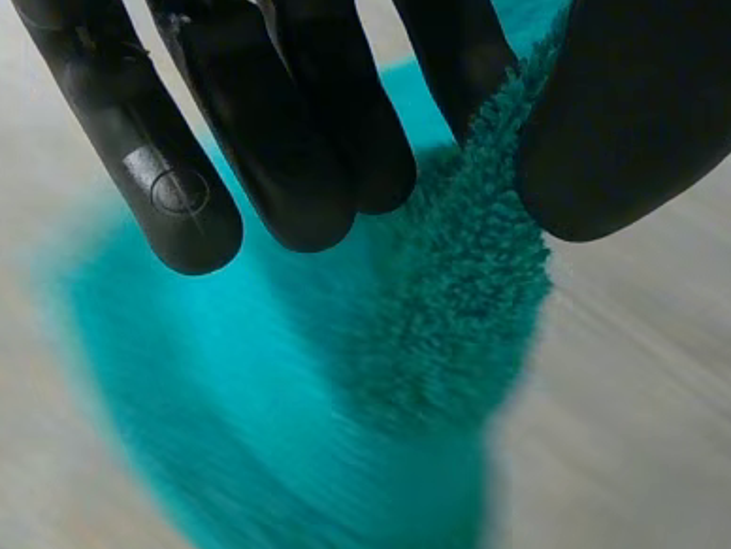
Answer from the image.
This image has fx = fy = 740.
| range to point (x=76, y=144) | 0.63 meters |
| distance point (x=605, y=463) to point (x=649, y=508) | 0.05 meters |
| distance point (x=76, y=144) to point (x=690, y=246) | 0.51 meters |
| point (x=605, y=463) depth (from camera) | 0.57 meters |
